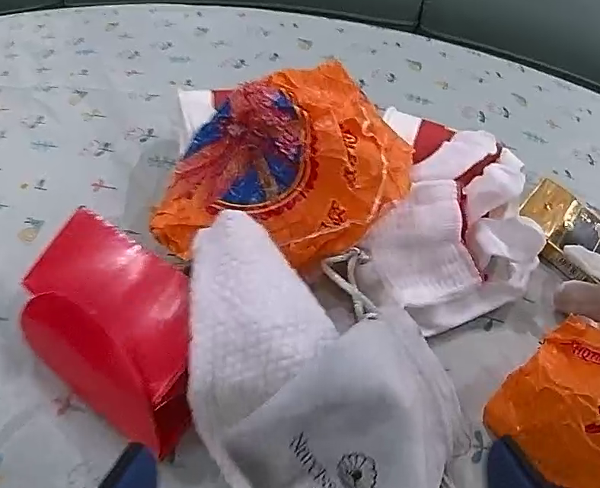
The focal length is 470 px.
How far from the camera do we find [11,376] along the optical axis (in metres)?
0.18

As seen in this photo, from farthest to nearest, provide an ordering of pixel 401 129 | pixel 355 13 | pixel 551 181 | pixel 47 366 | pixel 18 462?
pixel 355 13, pixel 551 181, pixel 401 129, pixel 47 366, pixel 18 462

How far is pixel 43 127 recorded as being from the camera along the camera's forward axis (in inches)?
11.61

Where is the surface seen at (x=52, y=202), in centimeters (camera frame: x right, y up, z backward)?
(-14.5, 2.9, -24.9)

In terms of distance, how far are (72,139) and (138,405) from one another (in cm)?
21.0

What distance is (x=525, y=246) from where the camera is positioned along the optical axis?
0.690 feet

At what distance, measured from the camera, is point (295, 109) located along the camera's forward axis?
7.65 inches

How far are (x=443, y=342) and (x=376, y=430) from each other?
8.6 centimetres

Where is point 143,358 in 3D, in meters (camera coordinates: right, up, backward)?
(-0.054, -0.038, -0.152)

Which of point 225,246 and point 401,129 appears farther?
point 401,129

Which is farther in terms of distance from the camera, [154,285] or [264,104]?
[264,104]

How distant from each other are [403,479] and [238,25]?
15.66 inches

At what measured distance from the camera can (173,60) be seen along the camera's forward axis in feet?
1.17

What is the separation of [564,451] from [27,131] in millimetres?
370

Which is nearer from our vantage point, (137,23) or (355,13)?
(137,23)

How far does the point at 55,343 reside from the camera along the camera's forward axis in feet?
0.55

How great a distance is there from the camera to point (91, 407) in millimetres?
172

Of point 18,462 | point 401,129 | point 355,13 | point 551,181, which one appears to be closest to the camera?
point 18,462

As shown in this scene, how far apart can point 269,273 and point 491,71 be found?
0.34m

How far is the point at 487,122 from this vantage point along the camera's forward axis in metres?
0.33

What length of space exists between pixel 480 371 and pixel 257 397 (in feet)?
0.37

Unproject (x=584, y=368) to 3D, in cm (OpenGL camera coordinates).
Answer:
(11.6, -4.7, -16.1)

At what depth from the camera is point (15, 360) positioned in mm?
185
